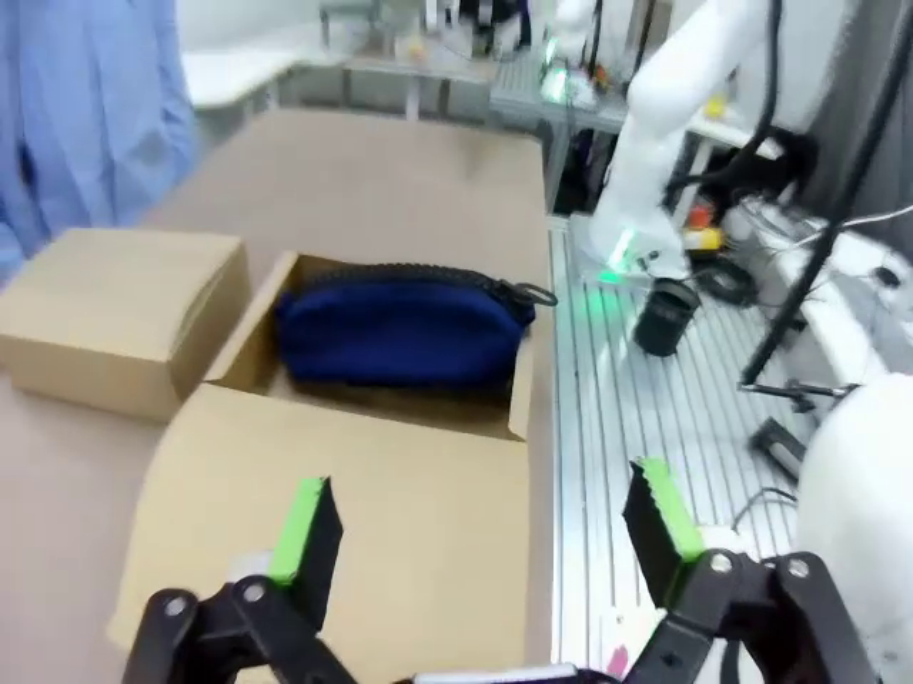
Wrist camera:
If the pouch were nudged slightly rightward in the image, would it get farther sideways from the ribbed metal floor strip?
no
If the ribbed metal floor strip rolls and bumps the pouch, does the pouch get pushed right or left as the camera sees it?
left
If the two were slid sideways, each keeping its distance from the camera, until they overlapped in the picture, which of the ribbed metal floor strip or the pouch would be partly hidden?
the ribbed metal floor strip
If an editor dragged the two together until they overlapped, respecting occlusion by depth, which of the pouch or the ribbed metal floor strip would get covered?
the ribbed metal floor strip
